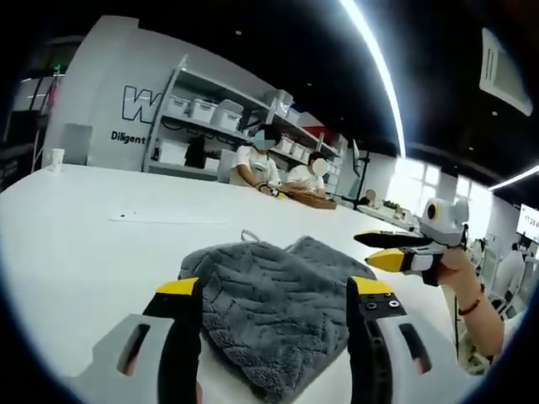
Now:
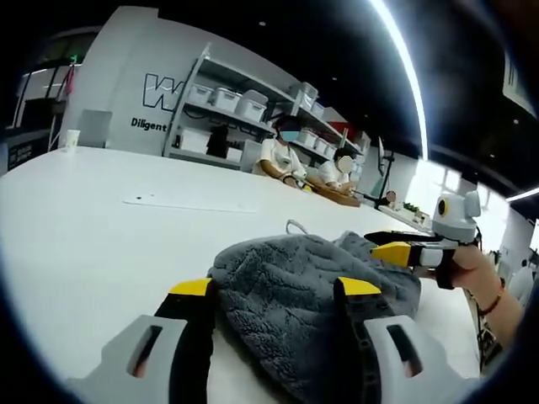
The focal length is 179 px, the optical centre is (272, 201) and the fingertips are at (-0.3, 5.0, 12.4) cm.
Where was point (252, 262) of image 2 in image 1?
[206, 264]
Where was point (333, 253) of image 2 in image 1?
[278, 256]
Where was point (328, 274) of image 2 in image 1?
[271, 273]
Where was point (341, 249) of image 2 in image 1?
[288, 252]
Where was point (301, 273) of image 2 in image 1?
[247, 272]
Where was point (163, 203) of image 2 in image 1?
[145, 219]
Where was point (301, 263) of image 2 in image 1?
[246, 264]
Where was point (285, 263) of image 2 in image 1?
[233, 264]
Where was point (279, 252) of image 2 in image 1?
[228, 255]
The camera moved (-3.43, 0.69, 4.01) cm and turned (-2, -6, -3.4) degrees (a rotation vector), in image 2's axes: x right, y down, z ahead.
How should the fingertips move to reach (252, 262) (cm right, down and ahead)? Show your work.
Same point in image 1: (206, 264)
Lens distortion: too large to triangulate
Depth ≈ 11.9 cm
Right of the camera ≈ -1.4 cm
Down from the camera ≈ 4.2 cm
From the fingertips = (right, down, depth) - fingertips = (-1.4, 4.2, 11.9) - (-0.3, 5.0, 12.4) = (-1.1, -0.8, -0.5) cm
Between the fingers? yes
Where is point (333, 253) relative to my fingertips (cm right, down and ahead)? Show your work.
Same point in image 1: (278, 256)
Lens distortion: too large to triangulate
Depth ≈ 16.3 cm
Right of the camera ≈ 6.0 cm
Down from the camera ≈ 5.1 cm
From the fingertips = (right, down, depth) - fingertips = (6.0, 5.1, 16.3) - (-0.3, 5.0, 12.4) = (6.3, 0.1, 3.9) cm
Between the fingers? no
